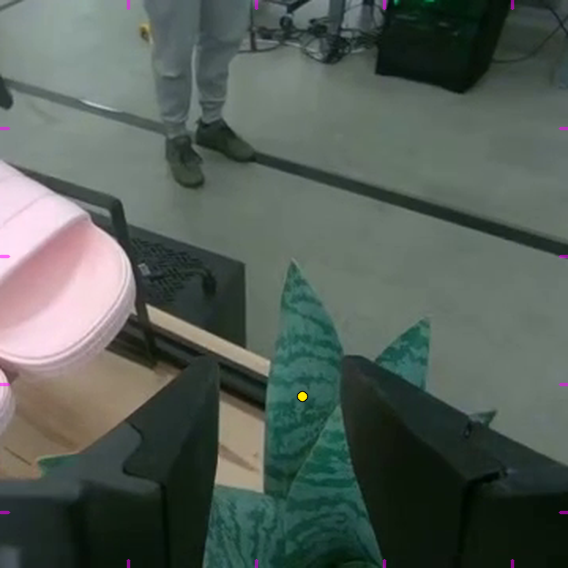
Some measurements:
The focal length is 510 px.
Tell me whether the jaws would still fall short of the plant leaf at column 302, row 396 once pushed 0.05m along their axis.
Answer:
yes
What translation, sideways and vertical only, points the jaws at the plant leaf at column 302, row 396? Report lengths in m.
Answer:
right: 0.020m; down: 0.068m
